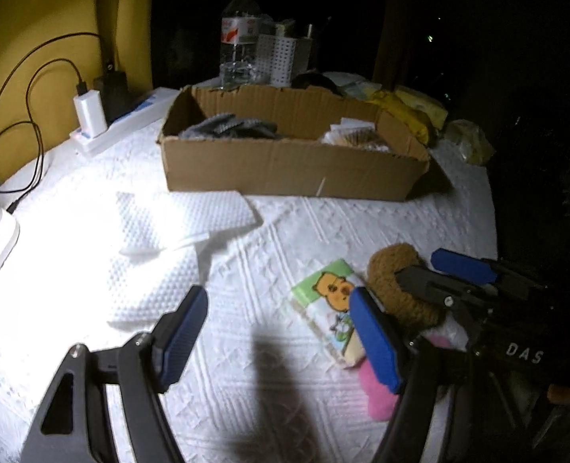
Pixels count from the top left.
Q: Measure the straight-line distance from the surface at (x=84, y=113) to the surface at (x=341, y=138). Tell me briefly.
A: Somewhere around 32.4 centimeters.
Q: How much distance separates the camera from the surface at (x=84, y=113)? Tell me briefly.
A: 20.0 centimeters.
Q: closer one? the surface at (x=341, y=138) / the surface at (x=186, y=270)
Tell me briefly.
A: The closer one is the surface at (x=186, y=270).
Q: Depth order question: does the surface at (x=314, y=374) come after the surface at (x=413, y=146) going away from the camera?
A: no
